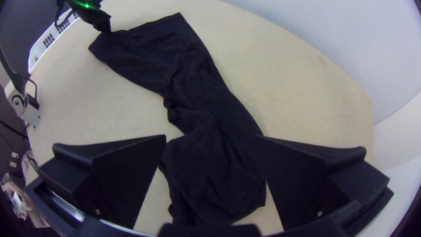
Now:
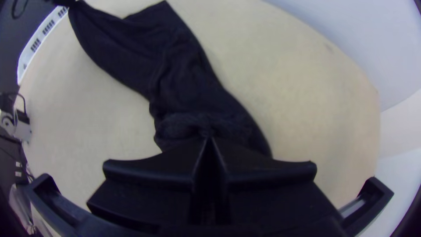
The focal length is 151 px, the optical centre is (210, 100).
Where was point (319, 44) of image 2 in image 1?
[312, 56]
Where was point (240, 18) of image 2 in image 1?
[243, 32]
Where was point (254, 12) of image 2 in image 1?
[254, 28]
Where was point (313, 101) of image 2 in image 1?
[305, 104]
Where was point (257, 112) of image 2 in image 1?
[254, 110]
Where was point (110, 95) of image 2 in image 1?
[125, 89]
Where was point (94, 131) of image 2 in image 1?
[107, 119]
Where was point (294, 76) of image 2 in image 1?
[288, 82]
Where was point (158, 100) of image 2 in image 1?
[170, 93]
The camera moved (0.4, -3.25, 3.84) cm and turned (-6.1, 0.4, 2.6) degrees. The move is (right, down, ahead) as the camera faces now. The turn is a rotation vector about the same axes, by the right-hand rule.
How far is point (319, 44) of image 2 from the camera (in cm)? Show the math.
In image 1: (312, 56)
Lens distortion: too large to triangulate
Estimated depth ≈ 30.3 cm
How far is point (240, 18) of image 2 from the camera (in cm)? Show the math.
In image 1: (243, 32)
Lens distortion: too large to triangulate
Estimated depth ≈ 30.5 cm
